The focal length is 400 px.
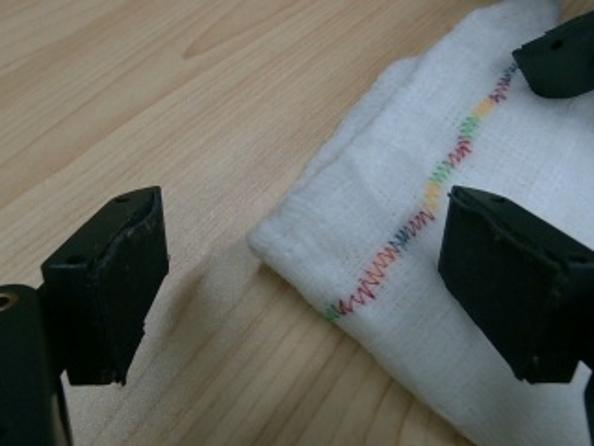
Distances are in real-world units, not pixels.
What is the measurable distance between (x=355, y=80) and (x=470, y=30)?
0.044 meters

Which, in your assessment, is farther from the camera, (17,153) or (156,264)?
(17,153)

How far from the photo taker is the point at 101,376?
0.068m

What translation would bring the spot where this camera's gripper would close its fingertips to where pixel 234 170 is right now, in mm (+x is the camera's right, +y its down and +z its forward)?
(-19, -12, 21)

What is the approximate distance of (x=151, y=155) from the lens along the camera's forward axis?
12.9 cm

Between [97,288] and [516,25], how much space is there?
0.542 feet

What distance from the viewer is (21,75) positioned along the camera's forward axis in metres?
0.140

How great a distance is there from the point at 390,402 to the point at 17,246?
11.3cm

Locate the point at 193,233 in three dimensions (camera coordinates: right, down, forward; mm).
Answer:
(-31, 3, 119)

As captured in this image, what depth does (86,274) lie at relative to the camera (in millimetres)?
62

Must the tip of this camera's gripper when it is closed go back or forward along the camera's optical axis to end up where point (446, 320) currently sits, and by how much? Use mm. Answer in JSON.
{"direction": "back", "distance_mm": 18}

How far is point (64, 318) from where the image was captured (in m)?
0.065

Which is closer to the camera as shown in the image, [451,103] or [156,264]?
[156,264]

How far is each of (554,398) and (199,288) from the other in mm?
86

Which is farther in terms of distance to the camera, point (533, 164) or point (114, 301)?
point (533, 164)

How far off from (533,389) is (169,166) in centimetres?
11.3

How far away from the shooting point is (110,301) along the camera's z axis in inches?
2.64

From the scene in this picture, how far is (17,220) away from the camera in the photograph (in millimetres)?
117

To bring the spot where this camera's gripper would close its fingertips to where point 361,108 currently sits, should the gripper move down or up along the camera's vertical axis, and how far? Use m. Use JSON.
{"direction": "up", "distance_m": 0.034}

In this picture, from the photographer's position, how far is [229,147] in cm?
13.2

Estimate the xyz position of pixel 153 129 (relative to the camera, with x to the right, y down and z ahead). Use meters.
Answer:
(-0.049, -0.032, 0.134)

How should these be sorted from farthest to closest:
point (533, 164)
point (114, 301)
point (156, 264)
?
point (533, 164)
point (156, 264)
point (114, 301)

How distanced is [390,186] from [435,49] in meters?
0.062

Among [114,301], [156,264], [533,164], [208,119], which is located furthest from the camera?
[208,119]

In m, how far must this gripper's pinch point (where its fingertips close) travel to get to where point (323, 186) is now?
0.014

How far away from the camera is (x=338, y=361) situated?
10.6 centimetres

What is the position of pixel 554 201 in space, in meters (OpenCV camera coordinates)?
(0.067, -0.006, 0.108)
